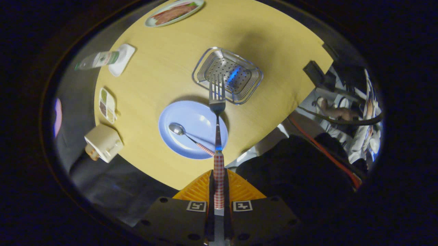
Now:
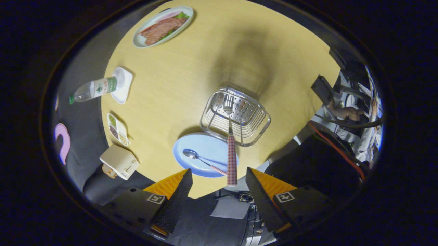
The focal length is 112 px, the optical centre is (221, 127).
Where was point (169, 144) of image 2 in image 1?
[155, 117]
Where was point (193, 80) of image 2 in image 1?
[191, 53]
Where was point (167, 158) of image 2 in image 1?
[151, 135]
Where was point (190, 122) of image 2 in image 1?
[181, 91]
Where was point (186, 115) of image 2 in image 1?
[178, 85]
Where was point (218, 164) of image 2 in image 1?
[205, 143]
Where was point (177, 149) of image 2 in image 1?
[163, 122]
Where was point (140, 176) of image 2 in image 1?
[122, 161]
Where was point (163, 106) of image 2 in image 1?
[157, 76]
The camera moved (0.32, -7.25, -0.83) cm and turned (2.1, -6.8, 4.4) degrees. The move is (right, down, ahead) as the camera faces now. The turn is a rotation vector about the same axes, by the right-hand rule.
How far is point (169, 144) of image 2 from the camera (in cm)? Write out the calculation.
In image 1: (155, 117)
Lens distortion: too large to triangulate
Estimated depth ≈ 34.2 cm
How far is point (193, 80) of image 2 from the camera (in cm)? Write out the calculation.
In image 1: (191, 53)
Lens distortion: too large to triangulate
Estimated depth ≈ 23.7 cm
